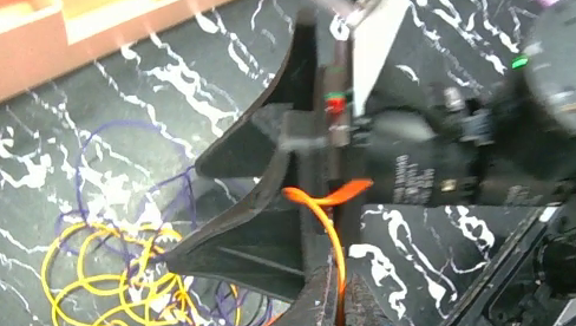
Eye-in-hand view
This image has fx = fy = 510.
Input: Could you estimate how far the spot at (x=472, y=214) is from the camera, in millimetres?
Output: 486 mm
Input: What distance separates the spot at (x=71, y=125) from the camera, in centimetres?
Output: 40.2 cm
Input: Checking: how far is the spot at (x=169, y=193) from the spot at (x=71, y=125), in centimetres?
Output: 8.5 cm
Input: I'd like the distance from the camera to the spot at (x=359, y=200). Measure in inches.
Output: 9.3 in
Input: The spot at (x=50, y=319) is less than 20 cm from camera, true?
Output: No
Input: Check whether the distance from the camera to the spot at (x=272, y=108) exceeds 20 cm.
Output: Yes
